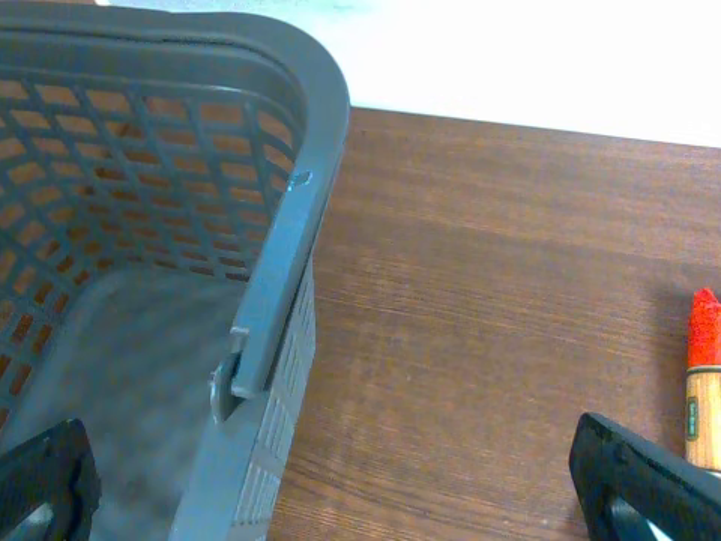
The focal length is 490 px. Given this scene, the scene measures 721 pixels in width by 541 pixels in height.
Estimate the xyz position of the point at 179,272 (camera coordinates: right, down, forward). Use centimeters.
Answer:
(-17.4, 0.2, 46.1)

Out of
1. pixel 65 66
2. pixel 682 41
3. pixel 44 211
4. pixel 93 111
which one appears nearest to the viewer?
pixel 65 66

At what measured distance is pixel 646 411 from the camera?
1.338 ft

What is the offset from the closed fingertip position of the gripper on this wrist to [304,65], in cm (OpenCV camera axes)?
(-2.0, -12.7, 12.5)

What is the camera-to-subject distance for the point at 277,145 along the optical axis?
0.28 meters

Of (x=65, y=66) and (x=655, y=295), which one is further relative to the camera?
(x=655, y=295)

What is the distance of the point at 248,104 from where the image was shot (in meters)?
0.26

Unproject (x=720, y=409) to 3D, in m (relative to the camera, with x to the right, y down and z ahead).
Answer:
(0.266, 0.103, 0.372)

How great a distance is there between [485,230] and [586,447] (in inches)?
16.64

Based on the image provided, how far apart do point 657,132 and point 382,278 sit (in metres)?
0.34

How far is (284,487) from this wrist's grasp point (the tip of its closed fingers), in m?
0.33

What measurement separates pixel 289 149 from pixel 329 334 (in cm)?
22.4

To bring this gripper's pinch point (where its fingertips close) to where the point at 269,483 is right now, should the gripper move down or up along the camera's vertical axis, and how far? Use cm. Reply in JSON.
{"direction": "down", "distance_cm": 10.5}

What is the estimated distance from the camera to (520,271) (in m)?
0.47

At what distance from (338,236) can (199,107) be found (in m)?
0.25

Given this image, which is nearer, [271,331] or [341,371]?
[271,331]

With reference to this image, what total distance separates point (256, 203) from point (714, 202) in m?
0.46

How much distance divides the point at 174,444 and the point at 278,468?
9.8cm

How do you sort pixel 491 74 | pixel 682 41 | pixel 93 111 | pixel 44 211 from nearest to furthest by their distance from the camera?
pixel 93 111 < pixel 44 211 < pixel 682 41 < pixel 491 74

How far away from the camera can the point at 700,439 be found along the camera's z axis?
1.220ft

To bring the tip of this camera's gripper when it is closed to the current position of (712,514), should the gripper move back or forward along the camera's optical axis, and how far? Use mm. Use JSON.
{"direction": "back", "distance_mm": 31}

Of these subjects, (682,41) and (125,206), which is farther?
(682,41)

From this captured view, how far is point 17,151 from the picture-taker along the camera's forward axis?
348mm

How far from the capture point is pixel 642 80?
1.608 feet

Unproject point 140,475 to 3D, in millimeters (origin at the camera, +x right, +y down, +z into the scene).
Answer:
(-174, 162, 375)

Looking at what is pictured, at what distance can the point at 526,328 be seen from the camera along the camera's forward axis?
447mm

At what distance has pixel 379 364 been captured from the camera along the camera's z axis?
437 mm
